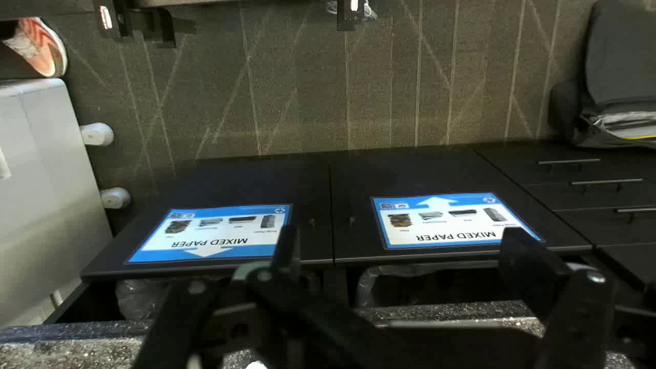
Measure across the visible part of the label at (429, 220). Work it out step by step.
True size ≈ 27.3 cm
Opposite edges: (379, 223), (516, 216)
Size in the image = √((516 − 379)² + (223 − 216)²) = 137 px
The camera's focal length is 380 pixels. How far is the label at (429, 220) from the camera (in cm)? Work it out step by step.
Distance from the camera = focal length × true size ÷ size in the image = 380 × 27.3 ÷ 137 = 75.7 cm
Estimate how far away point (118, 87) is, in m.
1.189
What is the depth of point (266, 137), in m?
1.248
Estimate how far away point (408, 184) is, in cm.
93.0
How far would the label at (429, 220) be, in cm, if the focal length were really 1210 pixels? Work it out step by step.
Distance from the camera = focal length × true size ÷ size in the image = 1210 × 27.3 ÷ 137 = 241.1 cm
